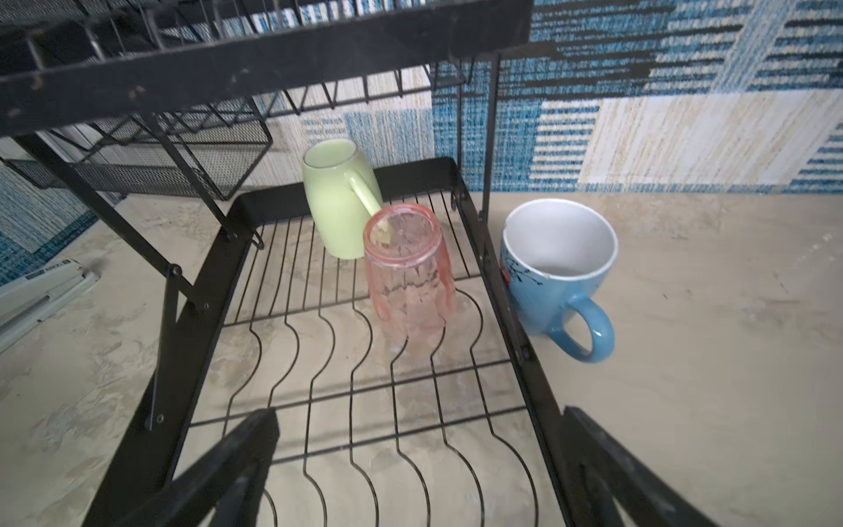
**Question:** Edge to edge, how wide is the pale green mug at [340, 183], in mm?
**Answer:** About 73 mm.

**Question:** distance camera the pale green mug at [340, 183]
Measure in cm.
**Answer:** About 28.7 cm.

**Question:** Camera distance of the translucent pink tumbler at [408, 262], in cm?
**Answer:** About 22.3 cm.

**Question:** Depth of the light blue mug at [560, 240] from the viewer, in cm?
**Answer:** About 26.4 cm.

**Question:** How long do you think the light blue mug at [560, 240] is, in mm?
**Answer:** About 118 mm.

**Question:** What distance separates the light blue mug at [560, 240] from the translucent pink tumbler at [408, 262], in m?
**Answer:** About 0.141 m.

